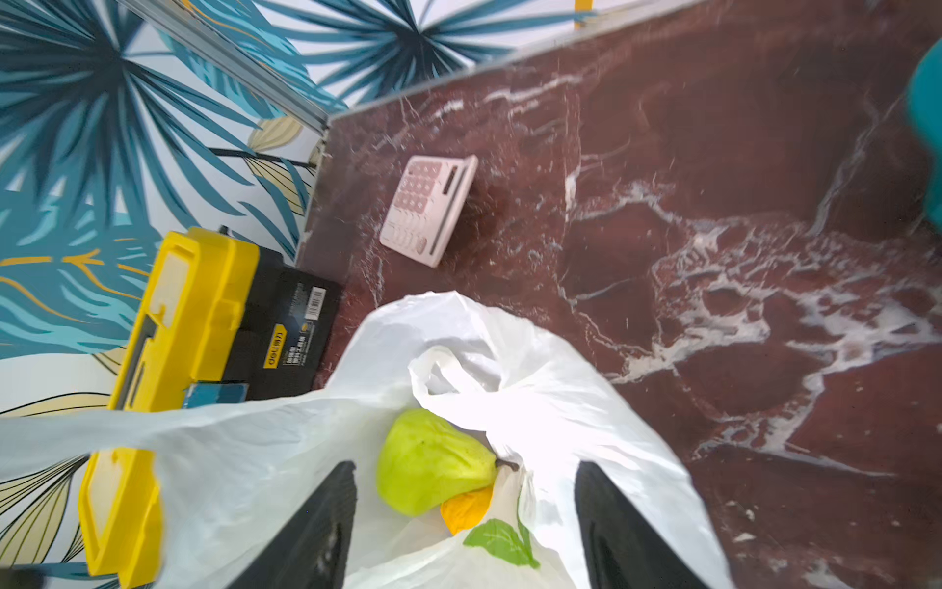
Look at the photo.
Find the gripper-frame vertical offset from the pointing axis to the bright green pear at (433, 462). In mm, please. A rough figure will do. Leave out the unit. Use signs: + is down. 98
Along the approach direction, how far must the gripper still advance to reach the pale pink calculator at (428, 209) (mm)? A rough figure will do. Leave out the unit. 327
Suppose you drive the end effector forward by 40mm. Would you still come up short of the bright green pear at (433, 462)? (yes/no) yes
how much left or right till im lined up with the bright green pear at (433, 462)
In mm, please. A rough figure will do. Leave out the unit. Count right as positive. -20
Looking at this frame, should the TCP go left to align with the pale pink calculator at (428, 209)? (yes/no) yes
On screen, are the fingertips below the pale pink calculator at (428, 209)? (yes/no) yes
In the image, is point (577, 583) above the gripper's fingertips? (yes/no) no
